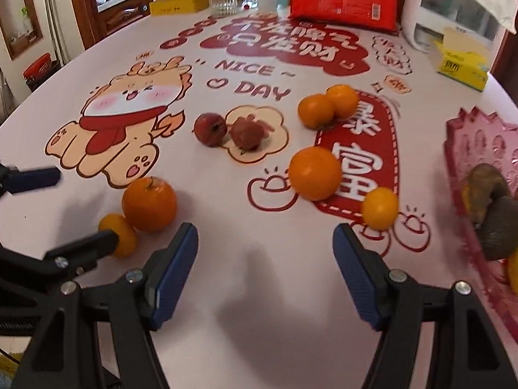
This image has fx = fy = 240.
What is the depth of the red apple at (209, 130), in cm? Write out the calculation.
True size ≈ 3.2 cm
Endpoints: (203, 143), (217, 114)
Size in pixels = √((217 - 203)² + (143 - 114)²) = 32 px
Depth = focal length × true size / size in pixels = 240 × 3.2 / 32 = 24.0 cm
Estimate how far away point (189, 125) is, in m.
0.265
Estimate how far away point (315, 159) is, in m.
0.189
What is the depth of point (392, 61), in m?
0.410
